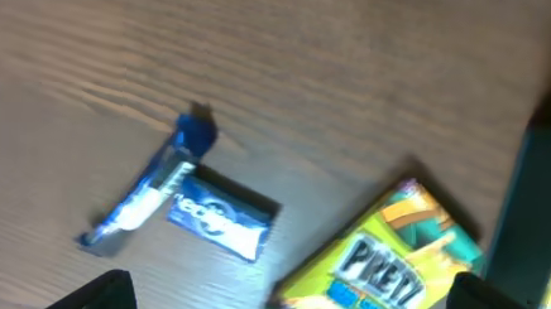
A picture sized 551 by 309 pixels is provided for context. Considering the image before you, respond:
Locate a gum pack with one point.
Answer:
(223,220)

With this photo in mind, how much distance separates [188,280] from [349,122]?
187mm

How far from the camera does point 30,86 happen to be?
35.3 cm

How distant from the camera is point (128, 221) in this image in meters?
0.320

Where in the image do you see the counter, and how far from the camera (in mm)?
(71, 35), 342 mm

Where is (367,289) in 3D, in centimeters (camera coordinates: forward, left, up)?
(29.1, -6.5, -9.6)

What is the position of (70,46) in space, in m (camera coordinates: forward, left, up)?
(0.343, 0.171, 0.091)

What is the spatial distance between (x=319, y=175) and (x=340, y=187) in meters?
0.019

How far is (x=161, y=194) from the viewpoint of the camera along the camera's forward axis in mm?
320

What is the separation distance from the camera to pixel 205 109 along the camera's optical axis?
0.330 m

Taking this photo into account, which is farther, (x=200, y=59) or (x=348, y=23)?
(x=200, y=59)

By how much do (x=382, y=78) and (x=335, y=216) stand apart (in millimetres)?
112

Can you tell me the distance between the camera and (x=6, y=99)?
1.175ft

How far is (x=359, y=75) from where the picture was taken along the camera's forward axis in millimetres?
308

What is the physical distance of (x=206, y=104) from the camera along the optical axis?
1.082 feet

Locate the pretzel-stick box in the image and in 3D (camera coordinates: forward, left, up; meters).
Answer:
[379,280], at (0.290, -0.074, -0.090)

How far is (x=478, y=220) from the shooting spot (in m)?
0.305

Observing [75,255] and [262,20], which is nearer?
[262,20]

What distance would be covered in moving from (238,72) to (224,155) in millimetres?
67

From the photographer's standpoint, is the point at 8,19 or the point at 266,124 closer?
the point at 266,124
